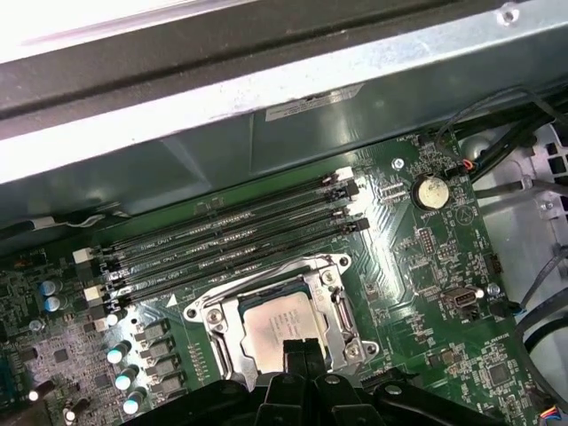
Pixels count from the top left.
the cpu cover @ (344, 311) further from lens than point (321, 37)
yes
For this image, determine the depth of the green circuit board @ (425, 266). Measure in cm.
21.9
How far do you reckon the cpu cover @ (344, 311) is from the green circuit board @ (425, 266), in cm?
5.9
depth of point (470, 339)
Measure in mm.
220
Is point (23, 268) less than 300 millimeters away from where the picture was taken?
yes
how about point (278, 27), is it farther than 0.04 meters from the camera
yes
